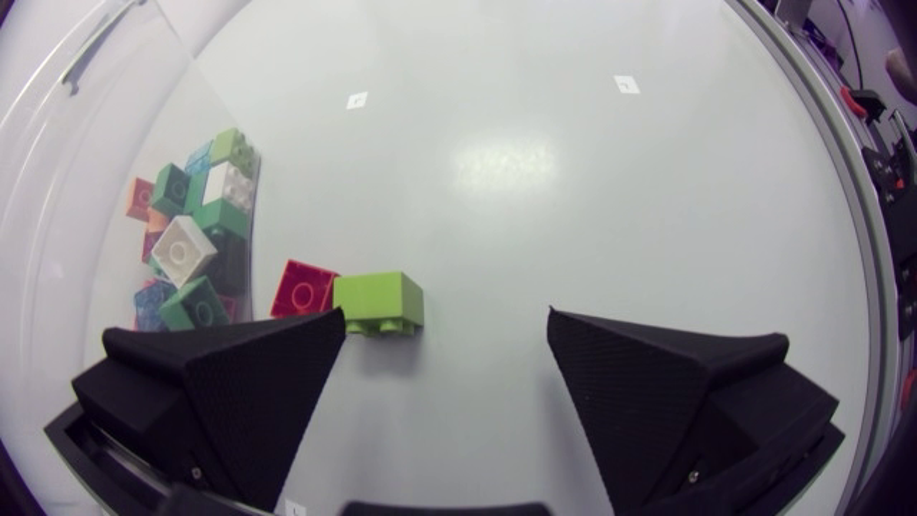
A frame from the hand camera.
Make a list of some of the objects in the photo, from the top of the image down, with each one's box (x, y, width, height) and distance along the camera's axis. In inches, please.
- lime green toy block: [211, 128, 44, 50]; 7.4 in
- blue toy block: [185, 140, 28, 38]; 6.3 in
- white toy block: [202, 162, 53, 52]; 7.2 in
- lime green toy block: [150, 163, 39, 53]; 5.5 in
- lime green toy block: [183, 171, 26, 44]; 6.3 in
- lime green toy block: [193, 199, 58, 42]; 6.5 in
- dark green toy block: [203, 228, 46, 69]; 6.4 in
- red toy block: [271, 259, 67, 59]; 5.9 in
- lime green toy block: [332, 272, 92, 63]; 5.0 in

